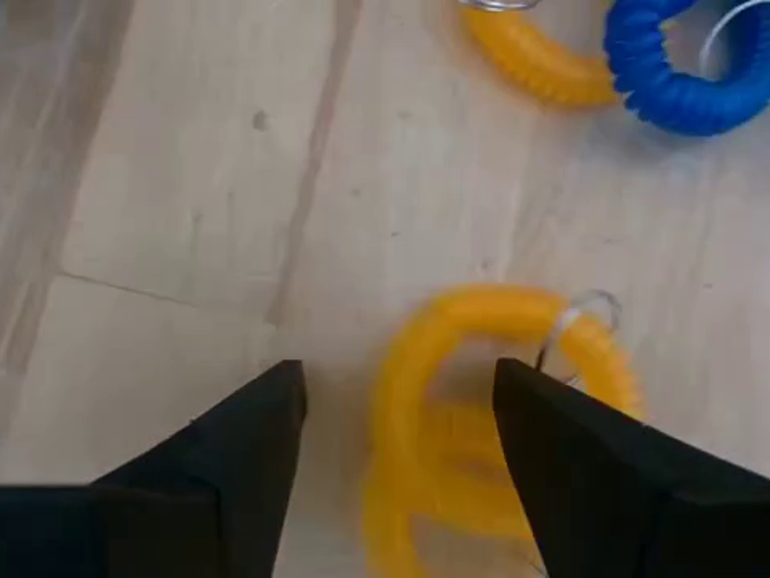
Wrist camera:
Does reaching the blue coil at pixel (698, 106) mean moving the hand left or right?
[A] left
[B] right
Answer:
[B]
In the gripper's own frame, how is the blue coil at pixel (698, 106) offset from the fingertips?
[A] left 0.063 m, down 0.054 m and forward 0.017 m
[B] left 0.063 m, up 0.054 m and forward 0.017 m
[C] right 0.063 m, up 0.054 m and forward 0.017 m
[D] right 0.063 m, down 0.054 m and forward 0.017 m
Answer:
[C]
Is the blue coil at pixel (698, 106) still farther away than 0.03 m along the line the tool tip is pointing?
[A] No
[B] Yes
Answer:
[A]
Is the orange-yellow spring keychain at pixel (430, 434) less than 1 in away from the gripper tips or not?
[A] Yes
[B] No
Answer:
[A]
